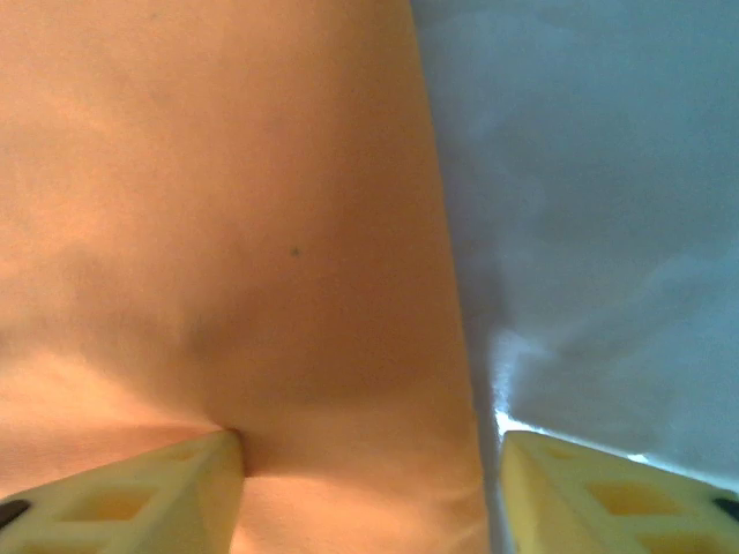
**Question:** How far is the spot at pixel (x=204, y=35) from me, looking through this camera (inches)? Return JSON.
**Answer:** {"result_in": 3.3}

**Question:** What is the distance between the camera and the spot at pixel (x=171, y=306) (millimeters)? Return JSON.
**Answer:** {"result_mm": 97}

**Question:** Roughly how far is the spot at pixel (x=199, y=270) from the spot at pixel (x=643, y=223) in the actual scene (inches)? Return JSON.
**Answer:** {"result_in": 3.4}

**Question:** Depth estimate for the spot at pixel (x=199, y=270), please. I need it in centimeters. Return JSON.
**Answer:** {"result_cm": 9.5}

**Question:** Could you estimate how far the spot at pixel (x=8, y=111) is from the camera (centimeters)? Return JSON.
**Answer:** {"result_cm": 9.1}

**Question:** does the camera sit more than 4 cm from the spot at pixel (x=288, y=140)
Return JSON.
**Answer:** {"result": true}

